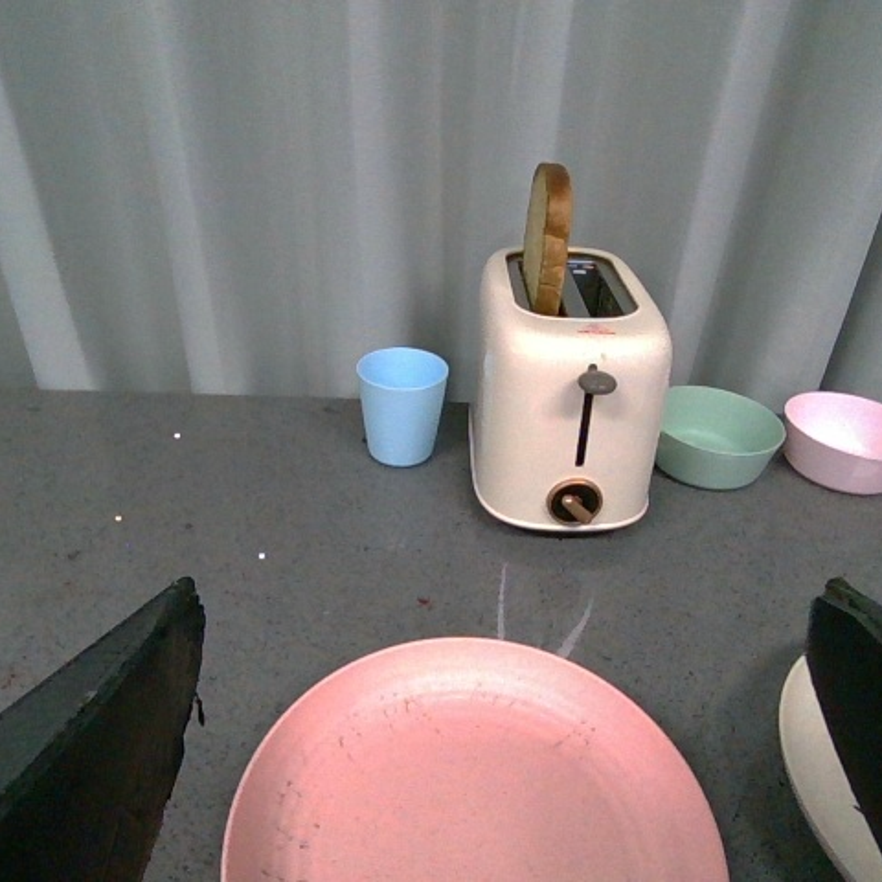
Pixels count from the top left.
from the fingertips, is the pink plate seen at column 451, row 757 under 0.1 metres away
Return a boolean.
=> false
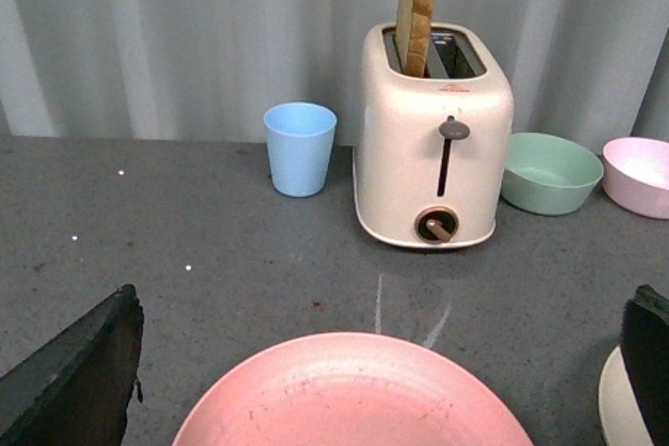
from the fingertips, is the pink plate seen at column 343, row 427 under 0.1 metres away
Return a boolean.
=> false
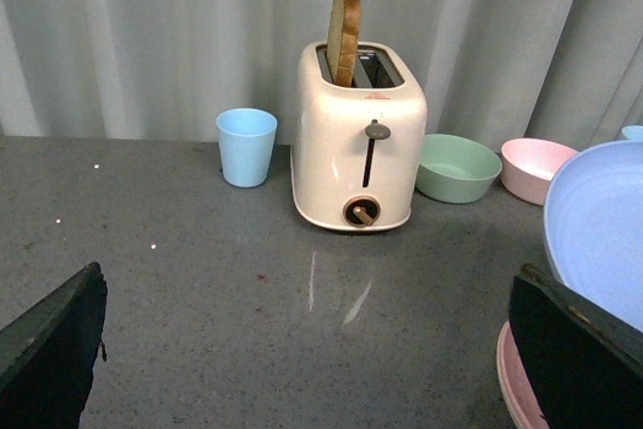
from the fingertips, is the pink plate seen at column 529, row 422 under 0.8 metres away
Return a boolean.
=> true
